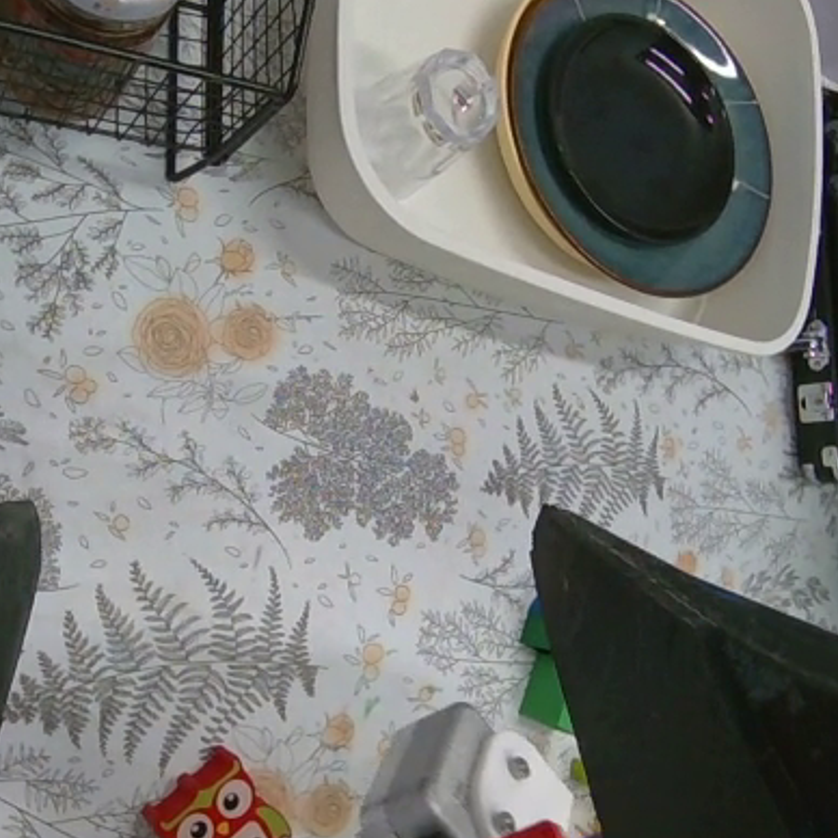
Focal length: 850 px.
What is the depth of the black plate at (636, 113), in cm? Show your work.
Physical size ≈ 14.5 cm
Opposite edges: (608, 16), (671, 238)
Apparent size = √((671 - 608)² + (238 - 16)²) = 231 px
Depth = focal length · physical size / apparent size = 850 · 14.5 / 231 = 53.4 cm
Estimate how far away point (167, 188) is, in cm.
41.9
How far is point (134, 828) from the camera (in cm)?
39.0
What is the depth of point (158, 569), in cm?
40.4
